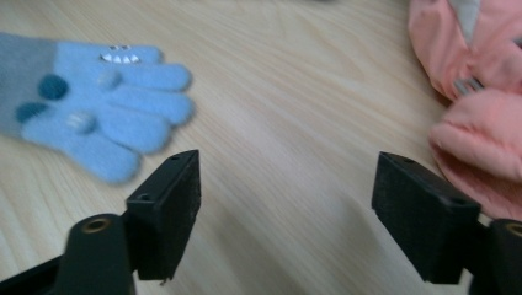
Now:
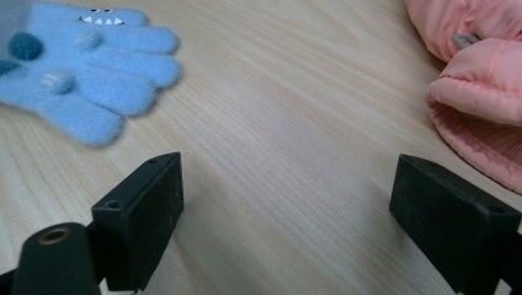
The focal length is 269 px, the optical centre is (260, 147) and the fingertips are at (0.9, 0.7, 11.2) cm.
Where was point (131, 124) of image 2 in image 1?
[147, 162]
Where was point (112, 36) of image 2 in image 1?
[130, 75]
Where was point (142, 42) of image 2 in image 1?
[157, 80]
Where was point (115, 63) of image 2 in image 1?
[133, 102]
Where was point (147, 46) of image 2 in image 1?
[162, 84]
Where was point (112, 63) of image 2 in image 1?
[131, 102]
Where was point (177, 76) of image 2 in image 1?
[191, 113]
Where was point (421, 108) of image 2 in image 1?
[425, 146]
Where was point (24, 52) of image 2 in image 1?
[51, 93]
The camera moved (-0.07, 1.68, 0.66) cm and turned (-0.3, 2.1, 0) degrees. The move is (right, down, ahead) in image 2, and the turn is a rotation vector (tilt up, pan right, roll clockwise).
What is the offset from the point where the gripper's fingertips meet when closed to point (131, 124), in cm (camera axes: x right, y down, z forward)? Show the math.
Match in image 1: (147, 162)
Lens distortion: small
Corrected for the turn = (147, 162) rotated by (0.3, -2.1, 0) degrees = (135, 161)
Parallax in y = 161 − 124 = 37 px
Pixels from centre = 161 − 147 = 14 px
Depth = (focal length × move down − pixels from centre × move ahead) / parallax = (269 × 1.68 − 14 × 0.66) / 37 = (451.92 − 9.24) / 37 = 442.68 / 37 = 12.0 cm
Right of the camera = (x − centre x) × depth / focal length = (131 − 260) × 12.0 / 269 = -5.8 cm
Down from the camera = (y − centre y) × depth / focal length = (124 − 147) × 12.0 / 269 = -1.0 cm
From the fingertips = (right, down, depth) − fingertips = (-5.8, -1.0, 12.0) − (0.9, 0.7, 11.2) = (-6.7, -1.7, 0.8) cm
Would closing now pinch that exact spot? no
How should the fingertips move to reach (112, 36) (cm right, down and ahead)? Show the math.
Match in image 1: (130, 75)
Lens distortion: small
Corrected for the turn = (130, 75) rotated by (0.3, -2.1, 0) degrees = (117, 72)
Parallax in y = 72 − 36 = 36 px
Pixels from centre = 72 − 147 = -75 px
Depth = (focal length × move down − pixels from centre × move ahead) / parallax = (269 × 1.68 − (-75) × 0.66) / 36 = (451.92 − (-49.5)) / 36 = 501.42 / 36 = 13.9 cm
Right of the camera = (x − centre x) × depth / focal length = (112 − 260) × 13.9 / 269 = -7.6 cm
Down from the camera = (y − centre y) × depth / focal length = (36 − 147) × 13.9 / 269 = -5.7 cm
From the fingertips = (right, down, depth) − fingertips = (-7.6, -5.7, 13.9) − (0.9, 0.7, 11.2) = (-8.5, -6.4, 2.7) cm
Would closing now pinch that exact spot? no
